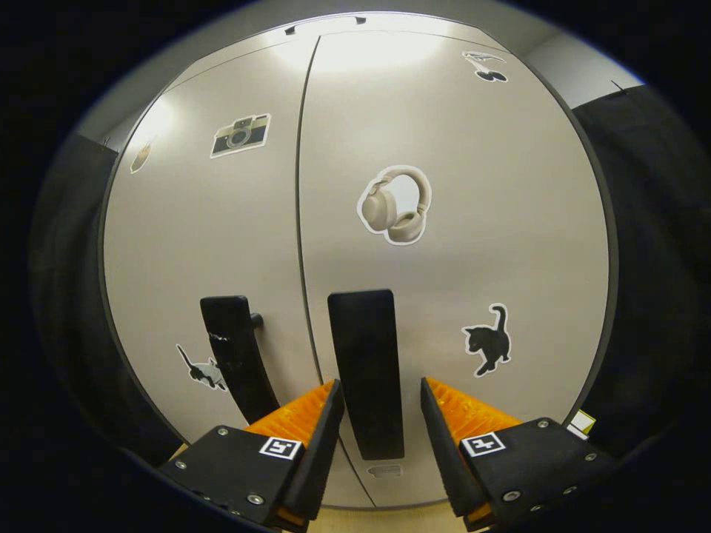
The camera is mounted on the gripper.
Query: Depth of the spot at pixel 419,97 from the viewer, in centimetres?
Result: 14.9
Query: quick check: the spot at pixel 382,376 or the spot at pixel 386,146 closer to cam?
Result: spot at pixel 382,376
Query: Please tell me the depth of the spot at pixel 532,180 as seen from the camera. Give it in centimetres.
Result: 14.0
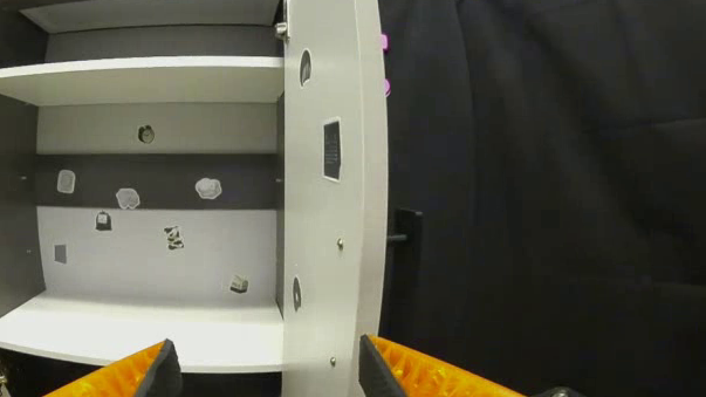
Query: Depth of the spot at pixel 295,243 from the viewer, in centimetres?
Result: 21.3
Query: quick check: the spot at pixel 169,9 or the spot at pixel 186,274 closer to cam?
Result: spot at pixel 169,9
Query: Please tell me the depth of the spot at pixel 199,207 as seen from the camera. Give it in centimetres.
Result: 36.2
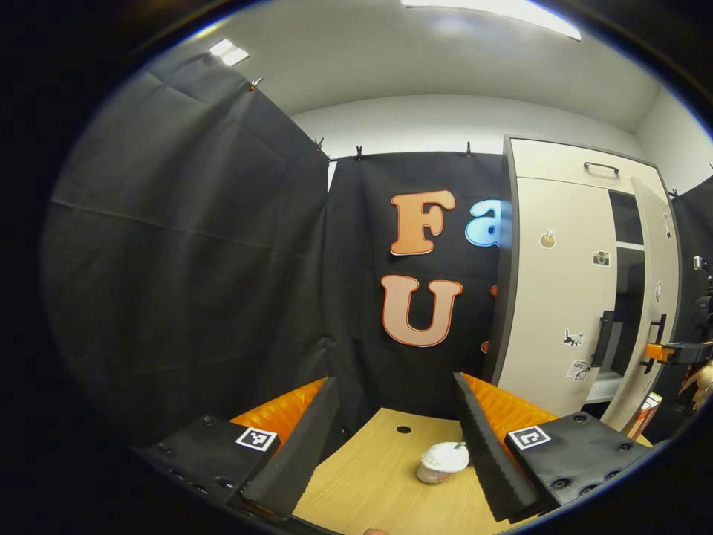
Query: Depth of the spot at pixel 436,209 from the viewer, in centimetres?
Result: 98.5
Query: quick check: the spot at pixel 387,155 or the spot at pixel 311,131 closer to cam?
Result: spot at pixel 387,155
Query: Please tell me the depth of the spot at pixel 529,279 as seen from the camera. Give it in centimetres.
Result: 39.9
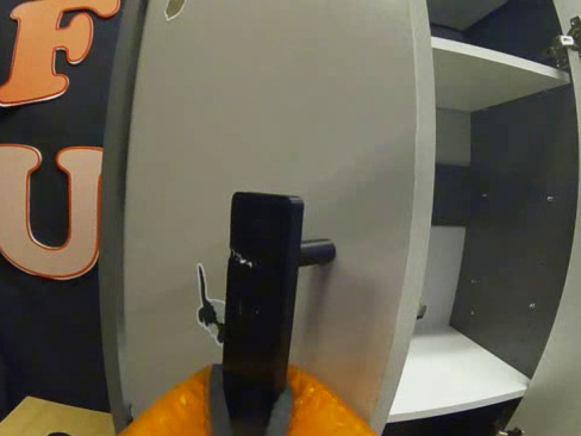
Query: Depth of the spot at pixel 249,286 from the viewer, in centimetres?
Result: 11.9
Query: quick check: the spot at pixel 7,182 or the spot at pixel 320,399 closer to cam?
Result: spot at pixel 320,399
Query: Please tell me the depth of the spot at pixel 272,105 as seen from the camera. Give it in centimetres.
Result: 15.9
